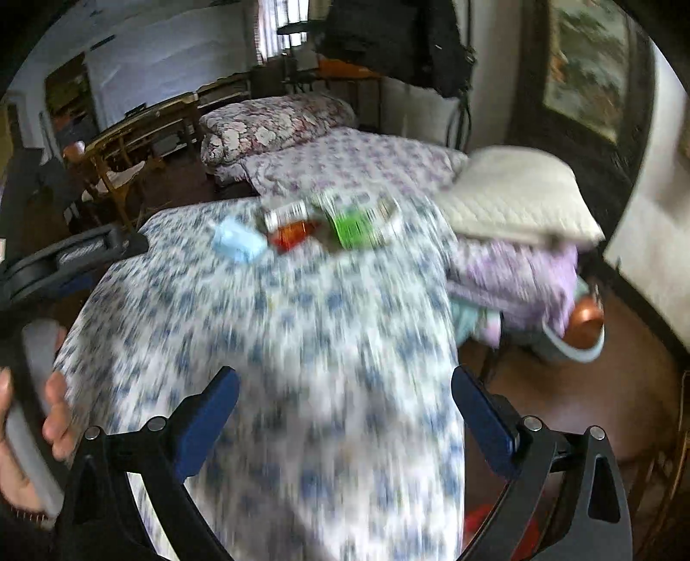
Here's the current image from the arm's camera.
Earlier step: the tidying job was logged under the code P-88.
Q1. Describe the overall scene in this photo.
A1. The photo shows a cluttered room with a long surface covered in blue and white floral fabric, with a few small items at its far end. Beyond it are folded or piled patterned bedding and some wooden furniture, and a cream pillow sits on a stack to the right. Gripper jaws are visible at the bottom, and a person's hand is at the left edge.

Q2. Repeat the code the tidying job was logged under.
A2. P-88

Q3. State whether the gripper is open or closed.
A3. It is open.

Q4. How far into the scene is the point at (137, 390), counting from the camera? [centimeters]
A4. About 18.0 cm.

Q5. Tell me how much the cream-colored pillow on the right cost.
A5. I can't tell the pillow's price from a photo.

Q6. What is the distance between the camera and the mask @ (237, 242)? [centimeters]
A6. About 27.1 cm.

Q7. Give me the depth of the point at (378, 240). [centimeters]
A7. About 27.2 cm.

